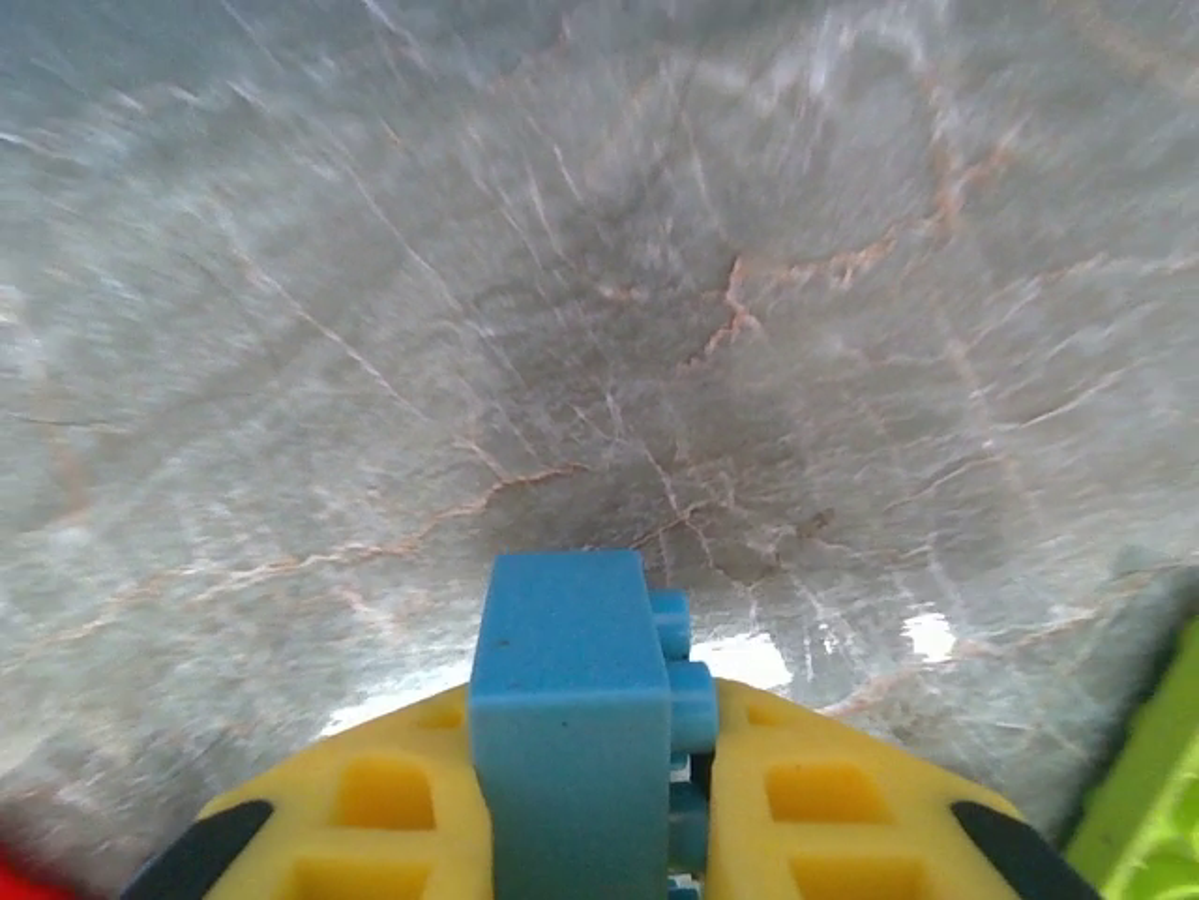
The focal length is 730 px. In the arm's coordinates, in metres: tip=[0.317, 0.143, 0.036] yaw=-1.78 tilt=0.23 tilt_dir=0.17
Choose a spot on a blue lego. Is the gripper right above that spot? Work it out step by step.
Blue lego: at (585, 694)
Where the gripper would land: (610, 719)
Offset right in the picture: about -0.001 m
Offset up in the picture: about 0.017 m
Picture right, in the arm's axes = (cos(yaw), sin(yaw)) = (cos(-1.78), sin(-1.78)) = (-0.208, -0.978)
Picture up, in the arm's axes = (-sin(yaw), cos(yaw)) = (0.978, -0.208)
Move = offset right * picture right + offset up * picture up = -0.001 * (-0.208, -0.978) + 0.017 * (0.978, -0.208) = (0.017, -0.003) m
Goal = tip + move = (0.317, 0.143) + (0.017, -0.003) = (0.334, 0.140) m
Distance to move = sqrt(0.017^2 + (-0.003)^2) = 0.017 m
Lined up (within 0.02 m)? 0.017 < 0.02, so yes
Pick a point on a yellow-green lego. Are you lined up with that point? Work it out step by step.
Yellow-green lego: at (1134, 844)
Where the gripper would land: (610, 719)
Offset right in the picture: about 0.076 m
Offset up in the picture: about -0.028 m
Picture right, in the arm's axes = (cos(yaw), sin(yaw)) = (cos(-1.78), sin(-1.78)) = (-0.208, -0.978)
Picture up, in the arm's axes = (-sin(yaw), cos(yaw)) = (0.978, -0.208)
Move = offset right * picture right + offset up * picture up = 0.076 * (-0.208, -0.978) + (-0.028) * (0.978, -0.208) = (-0.043, -0.069) m
Goal = tip + move = (0.317, 0.143) + (-0.043, -0.069) = (0.274, 0.074) m
Distance to move = sqrt((-0.043)^2 + (-0.069)^2) = 0.081 m
Lined up (within 0.02 m)? 0.081 >= 0.02, so no
